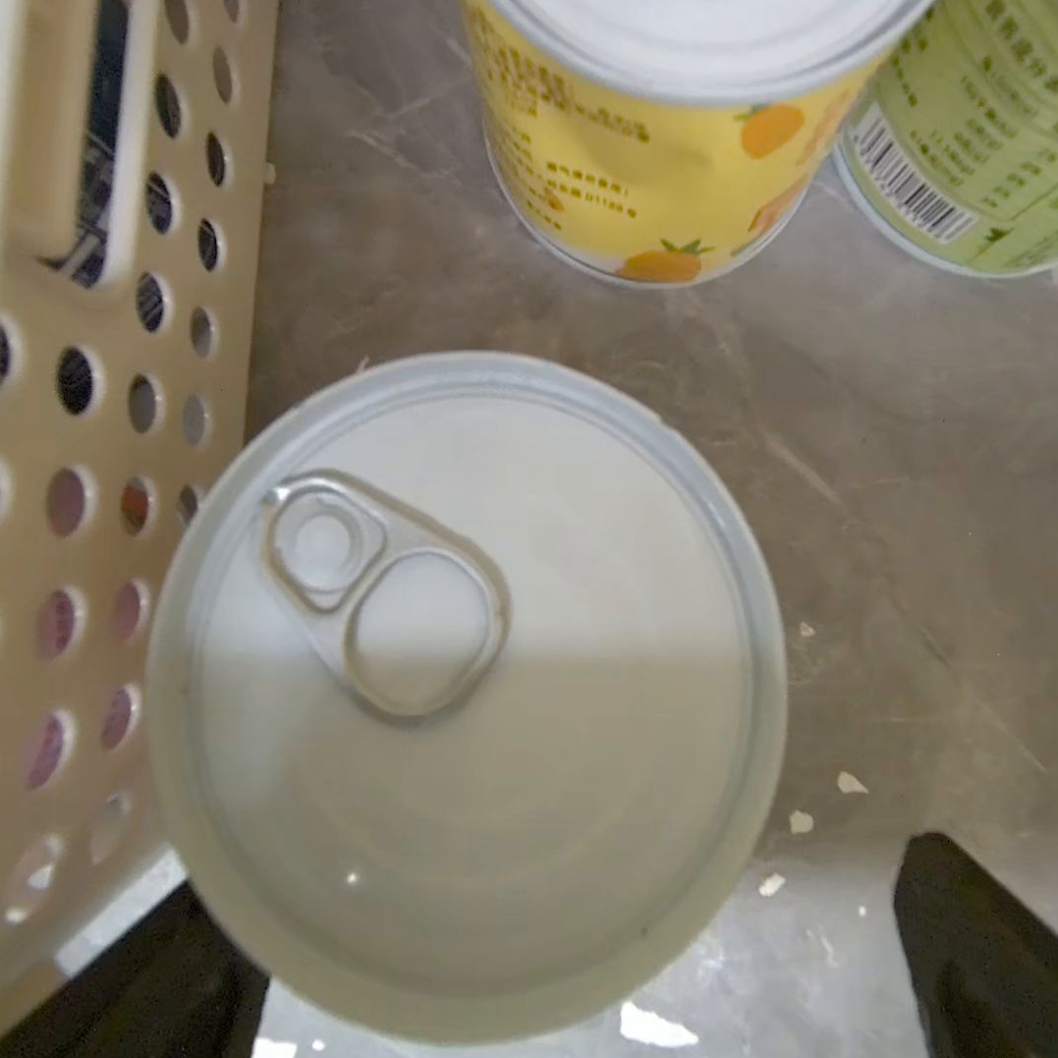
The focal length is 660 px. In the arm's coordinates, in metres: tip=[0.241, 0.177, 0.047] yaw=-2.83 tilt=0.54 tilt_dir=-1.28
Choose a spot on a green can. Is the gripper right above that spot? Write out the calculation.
Green can: at (1043, 153)
Spot straight below the gripper: (576, 766)
Gap right in the image ≈ 0.077 m
Gap up in the image ≈ 0.105 m
Image right, in the arm's axes = (cos(yaw), sin(yaw)) = (cos(-2.83), sin(-2.83)) = (-0.952, -0.307)
Image up, in the arm's axes = (-sin(yaw), cos(yaw)) = (0.307, -0.952)
Move = gap right * image right + gap up * image up = 0.077 * (-0.952, -0.307) + 0.105 * (0.307, -0.952) = (-0.041, -0.124) m
New position = tip + move = (0.241, 0.177) + (-0.041, -0.124) = (0.200, 0.053) m
Length of the move = sqrt((-0.041)^2 + (-0.124)^2) = 0.131 m
Lined up (within 0.02 m)? 0.131 >= 0.02, so no
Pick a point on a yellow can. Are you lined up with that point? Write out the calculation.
Yellow can: at (666, 153)
Spot straight below the gripper: (576, 766)
Gap right in the image ≈ 0.012 m
Gap up in the image ≈ 0.099 m
Image right, in the arm's axes = (cos(yaw), sin(yaw)) = (cos(-2.83), sin(-2.83)) = (-0.952, -0.307)
Image up, in the arm's axes = (-sin(yaw), cos(yaw)) = (0.307, -0.952)
Move = gap right * image right + gap up * image up = 0.012 * (-0.952, -0.307) + 0.099 * (0.307, -0.952) = (0.019, -0.098) m
New position = tip + move = (0.241, 0.177) + (0.019, -0.098) = (0.260, 0.079) m
Length of the move = sqrt(0.019^2 + (-0.098)^2) = 0.100 m
Lined up (within 0.02 m)? 0.100 >= 0.02, so no
